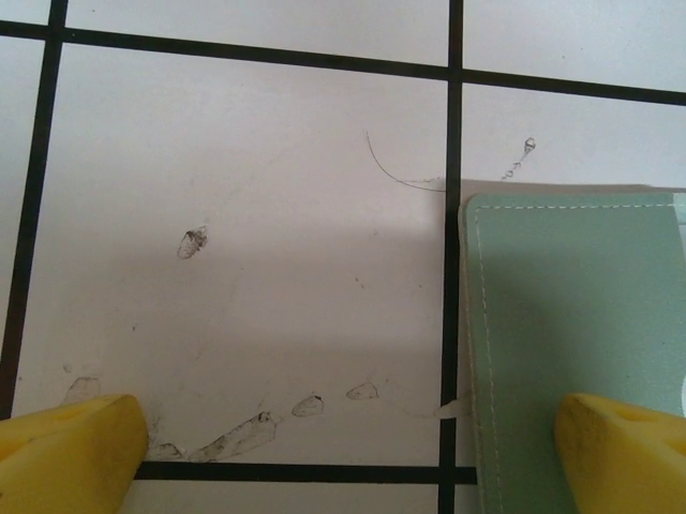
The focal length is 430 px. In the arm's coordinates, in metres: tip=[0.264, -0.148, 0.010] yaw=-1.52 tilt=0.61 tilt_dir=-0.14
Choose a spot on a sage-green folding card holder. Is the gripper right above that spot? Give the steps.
Sage-green folding card holder: pixel (577, 277)
Going straight down, the gripper lands at: (344, 409)
Offset right in the picture ≈ 0.058 m
Offset up in the picture ≈ 0.030 m
Picture right, in the arm's axes = (cos(yaw), sin(yaw)) = (cos(-1.52), sin(-1.52)) = (0.051, -0.999)
Picture up, in the arm's axes = (-sin(yaw), cos(yaw)) = (0.999, 0.051)
Move = offset right · picture right + offset up · picture up = 0.058 · (0.051, -0.999) + 0.030 · (0.999, 0.051) = (0.033, -0.056) m
Goal = tip + move = (0.264, -0.148) + (0.033, -0.056) = (0.297, -0.204) m
Length of the move = √(0.033² + (-0.056)²) = 0.065 m
Lined up (within 0.02 m)? 0.065 ≥ 0.02, so no
